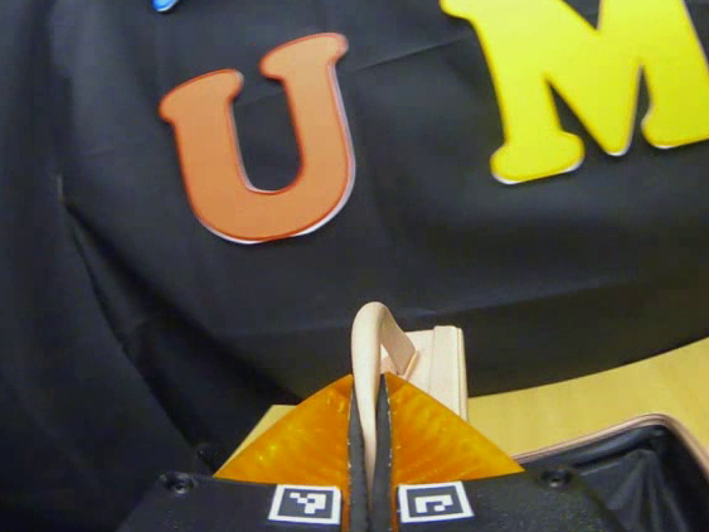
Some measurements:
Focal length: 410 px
From the lens, pixel x=324, y=465 is about 8.7 centimetres away.
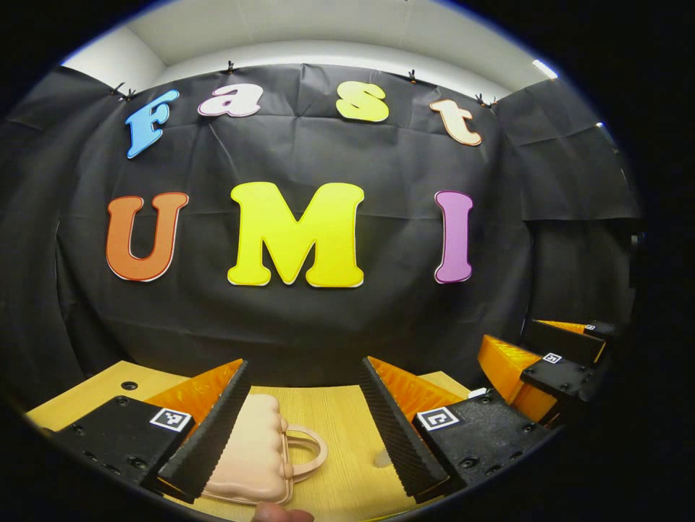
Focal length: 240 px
From the lens, pixel x=280, y=386 is about 55.8 centimetres away.
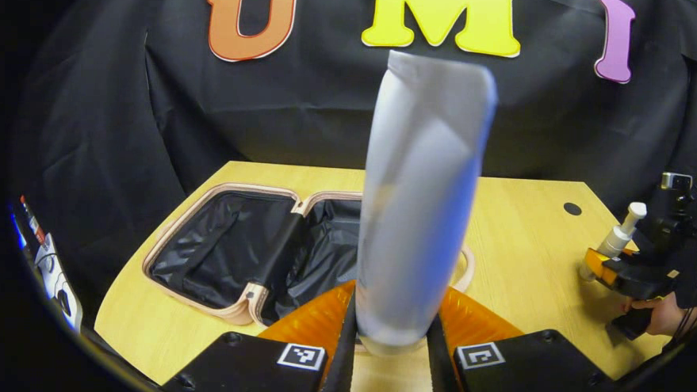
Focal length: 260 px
From the lens, pixel x=444, y=2 is about 32.1 centimetres away.
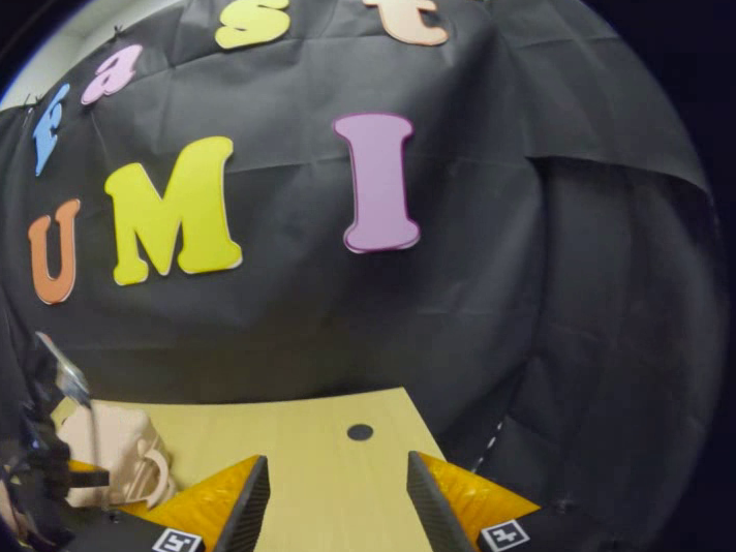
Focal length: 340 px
From the lens, pixel x=477, y=385 is about 84.9 centimetres away.
